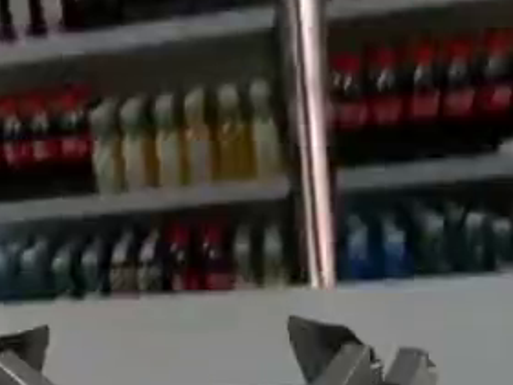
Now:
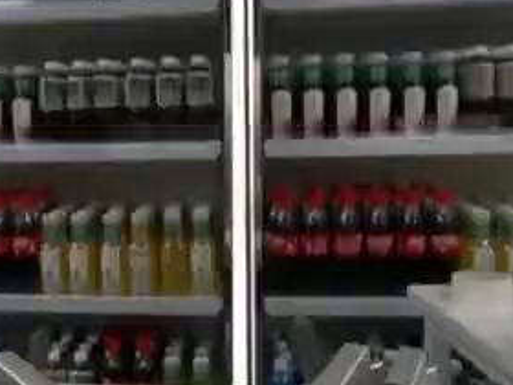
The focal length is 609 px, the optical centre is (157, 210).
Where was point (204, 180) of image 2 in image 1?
[260, 52]
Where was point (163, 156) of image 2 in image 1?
[212, 31]
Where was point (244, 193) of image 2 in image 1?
[306, 61]
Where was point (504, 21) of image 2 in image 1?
out of view
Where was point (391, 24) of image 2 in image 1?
out of view
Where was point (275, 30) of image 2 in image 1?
out of view
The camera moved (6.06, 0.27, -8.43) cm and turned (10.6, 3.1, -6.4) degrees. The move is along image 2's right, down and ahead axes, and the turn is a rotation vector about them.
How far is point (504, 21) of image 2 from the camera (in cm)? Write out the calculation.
Same point in image 1: out of view, so can't triangulate
Depth by eye ≈ 149.1 cm
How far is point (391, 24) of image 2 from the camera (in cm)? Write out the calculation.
Same point in image 1: out of view, so can't triangulate
Depth by eye ≈ 151.8 cm
